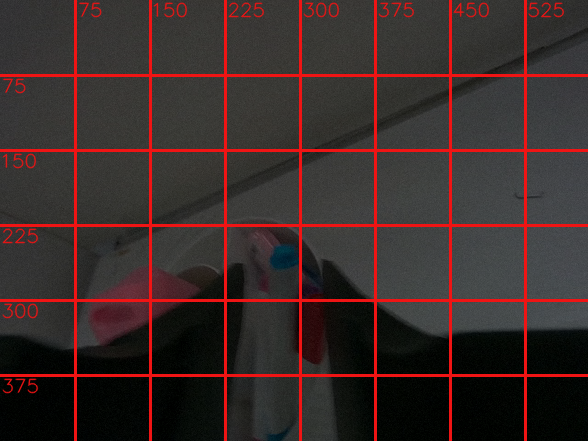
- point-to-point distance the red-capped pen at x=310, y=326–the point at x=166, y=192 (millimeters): 361
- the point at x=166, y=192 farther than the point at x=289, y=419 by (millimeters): 291
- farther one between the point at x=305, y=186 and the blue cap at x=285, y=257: point at x=305, y=186
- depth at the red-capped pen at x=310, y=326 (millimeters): 156
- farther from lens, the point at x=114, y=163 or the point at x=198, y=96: point at x=114, y=163
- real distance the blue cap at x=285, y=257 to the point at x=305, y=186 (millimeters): 217
